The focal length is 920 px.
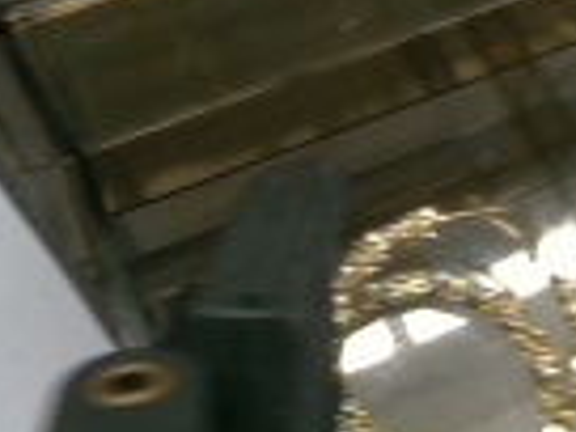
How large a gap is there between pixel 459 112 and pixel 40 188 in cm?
7.6

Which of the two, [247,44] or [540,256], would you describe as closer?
[247,44]

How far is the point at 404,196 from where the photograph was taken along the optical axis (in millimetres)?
185

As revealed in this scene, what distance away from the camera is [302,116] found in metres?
0.151

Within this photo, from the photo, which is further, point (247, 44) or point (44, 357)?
point (44, 357)

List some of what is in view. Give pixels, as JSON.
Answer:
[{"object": "gold chain", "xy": [455, 400]}]

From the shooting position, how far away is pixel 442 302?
0.190 meters

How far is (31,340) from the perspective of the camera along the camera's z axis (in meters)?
0.195

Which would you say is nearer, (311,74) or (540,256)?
(311,74)

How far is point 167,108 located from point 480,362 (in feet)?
0.304

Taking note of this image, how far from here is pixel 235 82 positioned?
4.98 inches

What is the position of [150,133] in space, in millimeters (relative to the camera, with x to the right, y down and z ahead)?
(-18, -11, 128)

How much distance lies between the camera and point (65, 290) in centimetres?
20.0

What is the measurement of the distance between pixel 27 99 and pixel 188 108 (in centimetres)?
2.2

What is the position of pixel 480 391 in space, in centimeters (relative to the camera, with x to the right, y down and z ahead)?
(3.9, 3.5, 18.3)

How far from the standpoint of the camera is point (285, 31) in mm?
122

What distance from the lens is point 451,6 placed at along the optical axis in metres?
0.130

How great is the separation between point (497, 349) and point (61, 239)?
93 mm
